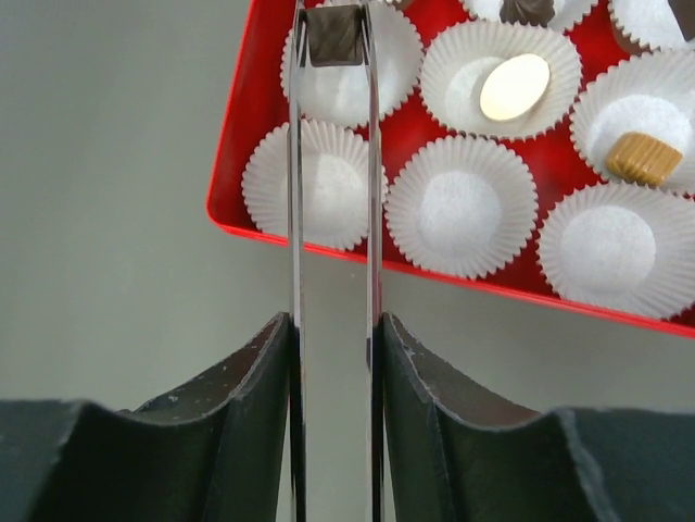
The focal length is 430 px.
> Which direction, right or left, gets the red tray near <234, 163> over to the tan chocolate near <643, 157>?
right
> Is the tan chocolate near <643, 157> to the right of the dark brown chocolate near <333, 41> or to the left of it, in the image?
right
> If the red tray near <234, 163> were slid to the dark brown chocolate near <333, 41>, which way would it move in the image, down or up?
up
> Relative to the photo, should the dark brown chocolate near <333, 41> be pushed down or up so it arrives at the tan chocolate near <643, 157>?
down
